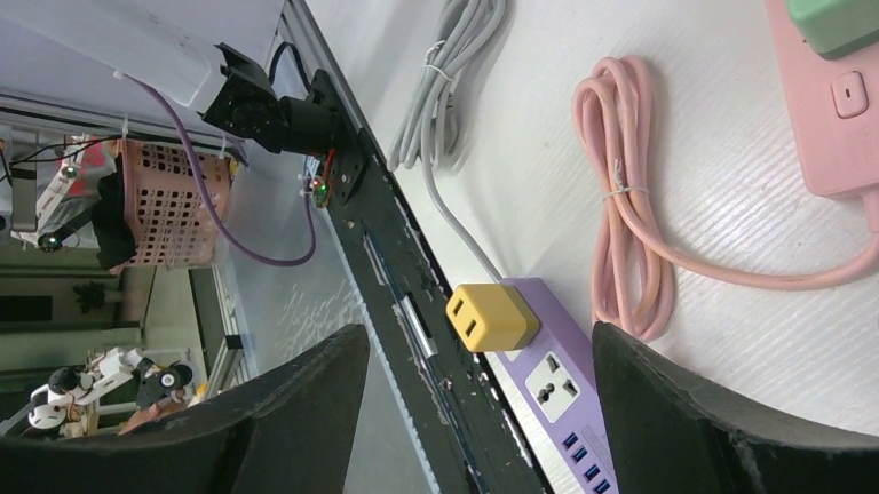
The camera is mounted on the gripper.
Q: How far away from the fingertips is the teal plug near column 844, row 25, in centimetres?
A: 17 cm.
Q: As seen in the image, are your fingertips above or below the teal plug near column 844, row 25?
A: Below.
